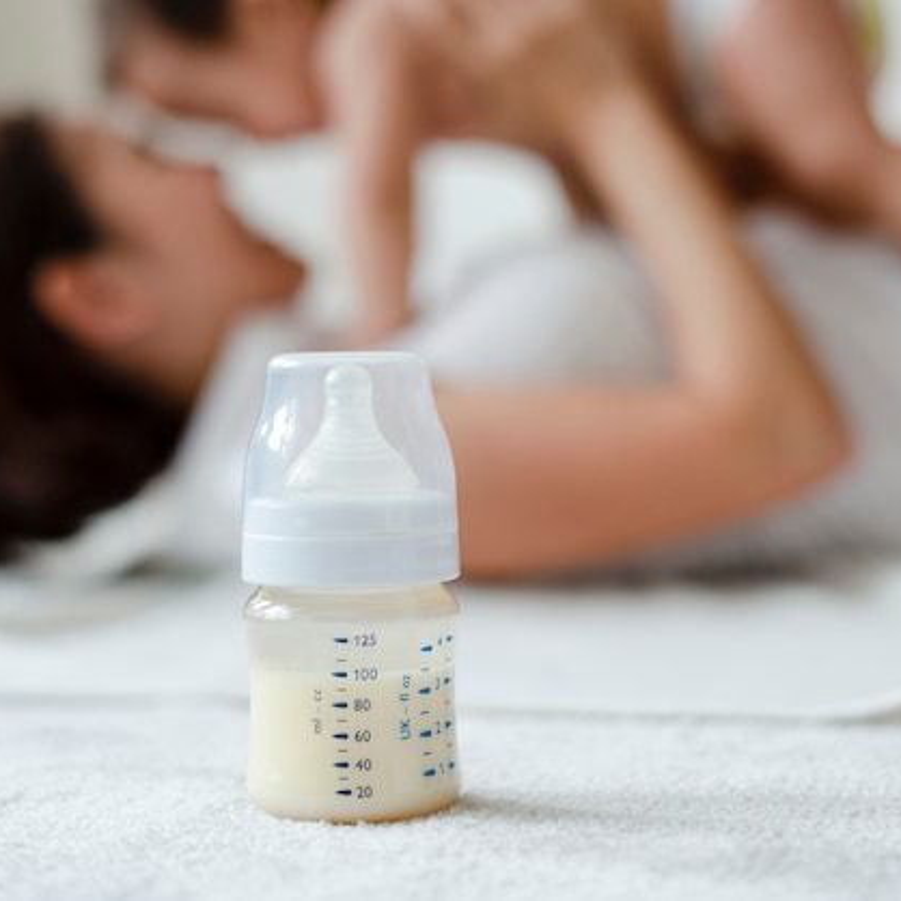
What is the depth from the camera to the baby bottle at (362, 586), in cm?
51.4
